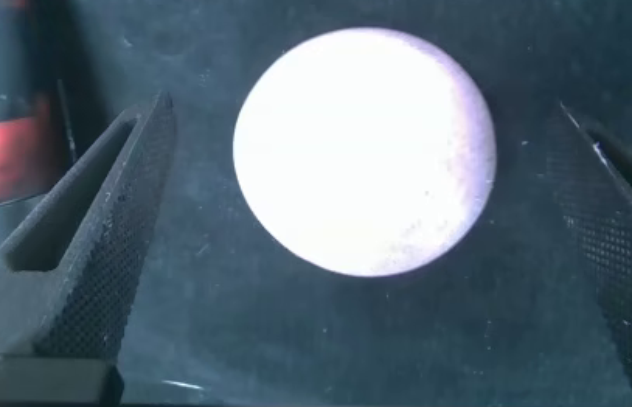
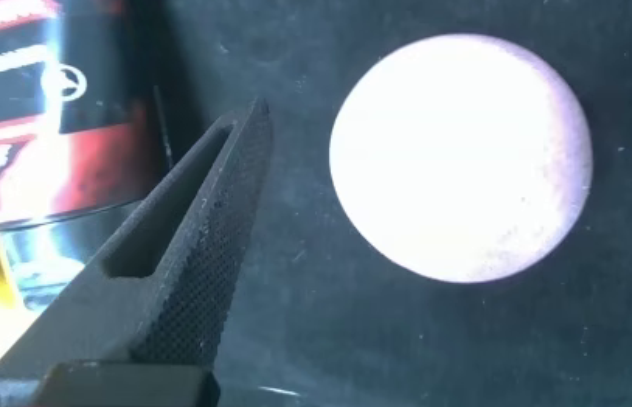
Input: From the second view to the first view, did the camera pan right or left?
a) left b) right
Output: b)
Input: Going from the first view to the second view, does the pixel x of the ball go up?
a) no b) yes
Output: b)
